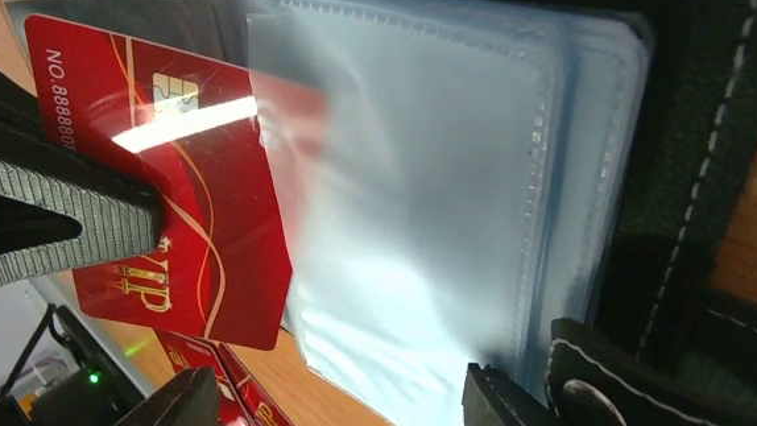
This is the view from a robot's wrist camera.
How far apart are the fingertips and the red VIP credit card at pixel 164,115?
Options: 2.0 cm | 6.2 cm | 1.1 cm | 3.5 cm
6.2 cm
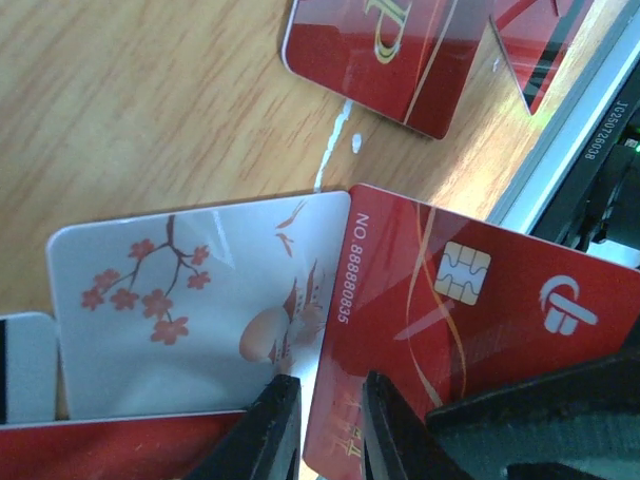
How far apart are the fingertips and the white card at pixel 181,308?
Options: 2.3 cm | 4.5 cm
4.5 cm
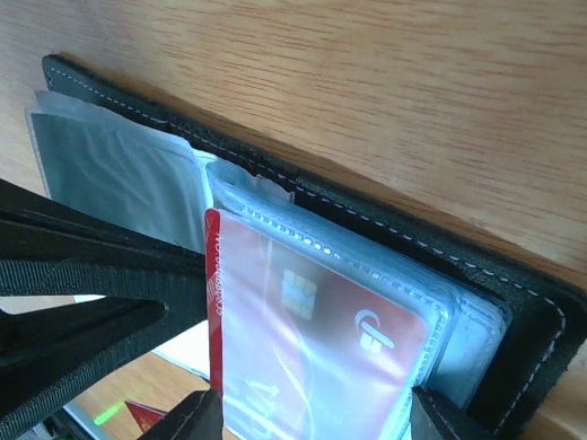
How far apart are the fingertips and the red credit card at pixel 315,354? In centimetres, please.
1.3 cm
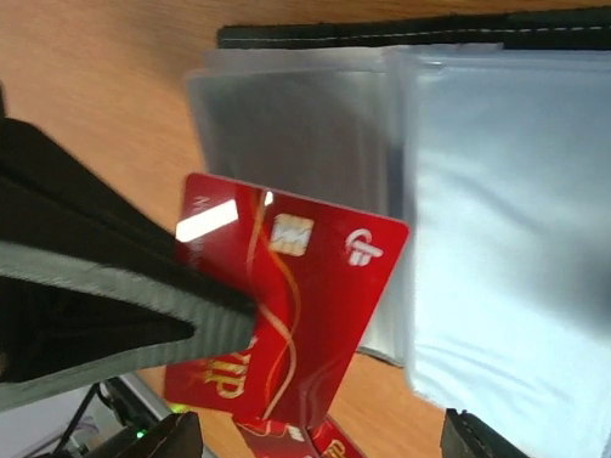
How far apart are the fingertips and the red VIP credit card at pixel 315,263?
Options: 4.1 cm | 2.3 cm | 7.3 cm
4.1 cm
